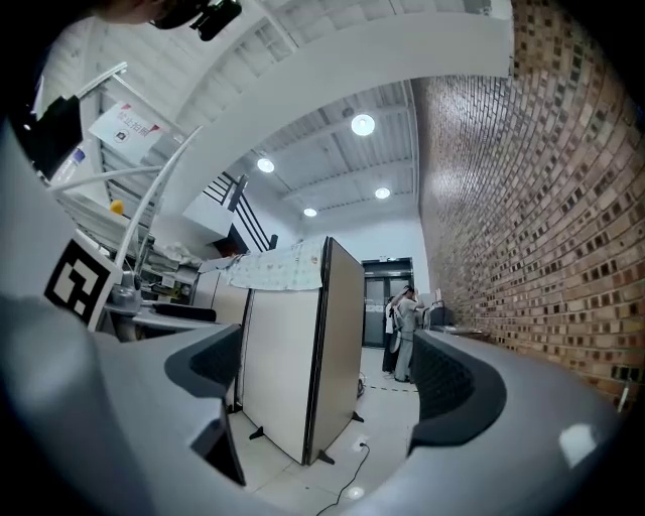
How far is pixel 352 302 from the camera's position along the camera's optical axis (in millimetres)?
1380

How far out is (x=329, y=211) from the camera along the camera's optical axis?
712.4 cm

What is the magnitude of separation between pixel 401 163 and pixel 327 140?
2437 mm

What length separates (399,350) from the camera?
2.434 meters

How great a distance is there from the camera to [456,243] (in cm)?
208.4

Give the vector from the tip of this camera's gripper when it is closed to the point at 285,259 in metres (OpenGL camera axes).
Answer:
(-0.337, 0.021, -1.202)

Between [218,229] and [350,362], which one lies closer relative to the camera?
[350,362]

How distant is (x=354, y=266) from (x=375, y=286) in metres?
4.266

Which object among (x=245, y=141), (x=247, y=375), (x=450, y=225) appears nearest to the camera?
(x=245, y=141)

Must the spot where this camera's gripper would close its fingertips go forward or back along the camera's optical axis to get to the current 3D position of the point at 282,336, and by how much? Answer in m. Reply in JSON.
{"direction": "forward", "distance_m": 0.960}

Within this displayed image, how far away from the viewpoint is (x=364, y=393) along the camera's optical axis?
1867 mm

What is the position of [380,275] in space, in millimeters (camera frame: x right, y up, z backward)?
(2019, -721, -5358)

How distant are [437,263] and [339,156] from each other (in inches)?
167.72

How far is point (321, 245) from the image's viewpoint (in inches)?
43.74

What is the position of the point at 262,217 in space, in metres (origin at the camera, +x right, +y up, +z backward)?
(-2.363, 1.465, -5.442)

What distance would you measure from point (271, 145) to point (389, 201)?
15.887 ft

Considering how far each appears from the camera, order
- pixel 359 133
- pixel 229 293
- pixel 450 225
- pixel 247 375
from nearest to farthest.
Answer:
pixel 247 375 < pixel 229 293 < pixel 450 225 < pixel 359 133

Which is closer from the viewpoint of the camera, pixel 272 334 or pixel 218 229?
pixel 272 334

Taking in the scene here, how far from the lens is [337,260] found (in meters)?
1.171

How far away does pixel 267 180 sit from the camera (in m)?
5.544

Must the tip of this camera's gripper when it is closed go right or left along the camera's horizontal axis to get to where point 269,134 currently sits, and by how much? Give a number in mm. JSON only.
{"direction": "left", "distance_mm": 438}

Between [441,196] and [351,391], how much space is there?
3.425 meters

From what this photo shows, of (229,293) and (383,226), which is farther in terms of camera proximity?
(383,226)

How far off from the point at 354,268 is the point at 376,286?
167.70 inches

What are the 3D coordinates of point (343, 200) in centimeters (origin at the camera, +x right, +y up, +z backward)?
(78.8, 243.7, -640.3)

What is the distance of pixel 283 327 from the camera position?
1.086 meters

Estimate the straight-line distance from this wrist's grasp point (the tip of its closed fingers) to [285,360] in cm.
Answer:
117.5
